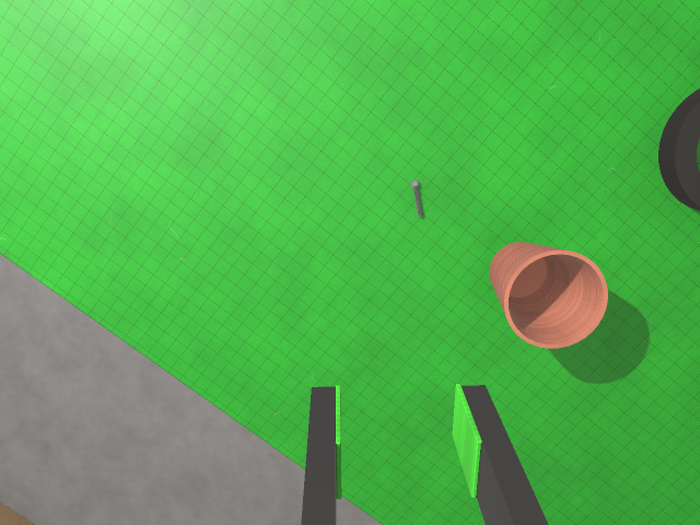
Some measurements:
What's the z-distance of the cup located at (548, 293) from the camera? 18.7 inches
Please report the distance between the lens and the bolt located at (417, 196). 18.5 inches
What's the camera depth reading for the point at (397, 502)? 21.4 inches
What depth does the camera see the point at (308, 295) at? 19.5 inches
